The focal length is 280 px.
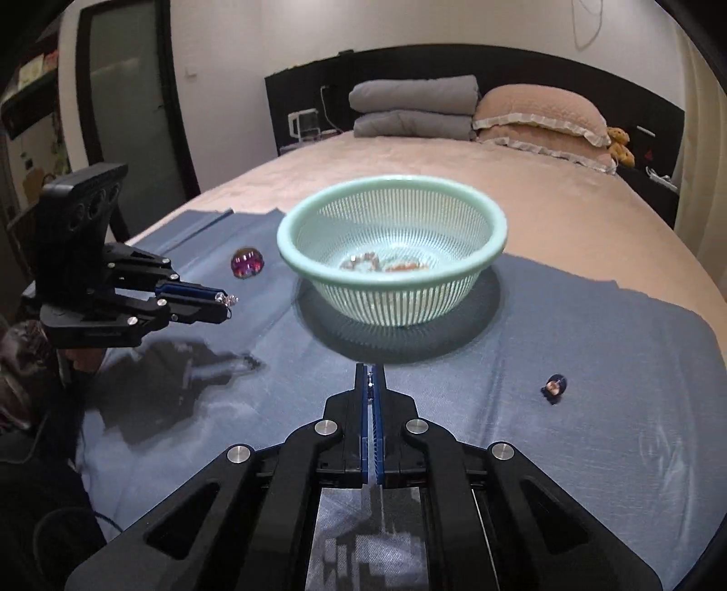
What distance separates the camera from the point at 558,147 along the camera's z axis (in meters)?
0.828

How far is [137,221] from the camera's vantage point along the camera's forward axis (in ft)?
4.080

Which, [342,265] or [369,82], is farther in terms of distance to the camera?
[369,82]

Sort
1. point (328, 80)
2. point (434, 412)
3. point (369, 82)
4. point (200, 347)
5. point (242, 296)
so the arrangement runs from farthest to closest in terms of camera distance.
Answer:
point (328, 80), point (369, 82), point (242, 296), point (200, 347), point (434, 412)

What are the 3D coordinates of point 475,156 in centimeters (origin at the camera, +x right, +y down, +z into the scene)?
(35.7, -46.1, 74.6)

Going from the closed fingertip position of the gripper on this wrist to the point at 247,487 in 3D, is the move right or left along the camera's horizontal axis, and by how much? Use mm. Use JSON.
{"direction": "left", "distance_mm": 31}

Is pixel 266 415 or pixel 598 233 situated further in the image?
pixel 598 233

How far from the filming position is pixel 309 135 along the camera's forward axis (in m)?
1.558

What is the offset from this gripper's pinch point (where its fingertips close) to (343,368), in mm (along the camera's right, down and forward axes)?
(-16, 15, 80)

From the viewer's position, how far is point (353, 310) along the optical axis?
221 mm

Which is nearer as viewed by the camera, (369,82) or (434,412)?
(434,412)

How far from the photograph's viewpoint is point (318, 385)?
200mm

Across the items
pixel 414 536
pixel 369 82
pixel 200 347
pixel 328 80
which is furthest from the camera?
pixel 328 80

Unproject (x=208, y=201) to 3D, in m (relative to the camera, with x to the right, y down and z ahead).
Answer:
(-0.419, -0.273, 0.643)

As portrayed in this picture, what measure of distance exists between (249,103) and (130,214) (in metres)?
1.223

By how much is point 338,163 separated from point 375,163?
118mm

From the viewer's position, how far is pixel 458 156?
0.728 m

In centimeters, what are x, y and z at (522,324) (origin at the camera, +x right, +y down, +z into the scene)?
(13.9, 2.0, 21.5)

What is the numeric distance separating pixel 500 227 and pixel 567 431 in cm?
16.5

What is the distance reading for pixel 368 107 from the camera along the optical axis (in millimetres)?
1121

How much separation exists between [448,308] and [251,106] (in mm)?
2298

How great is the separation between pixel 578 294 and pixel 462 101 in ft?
3.711

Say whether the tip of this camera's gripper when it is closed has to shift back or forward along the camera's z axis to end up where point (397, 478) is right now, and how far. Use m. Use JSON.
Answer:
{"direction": "back", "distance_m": 0.063}

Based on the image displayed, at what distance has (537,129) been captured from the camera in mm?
852

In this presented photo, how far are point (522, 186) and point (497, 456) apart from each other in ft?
2.000

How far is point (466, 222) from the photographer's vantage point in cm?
27.3

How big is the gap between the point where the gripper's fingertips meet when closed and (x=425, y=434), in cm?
5.7
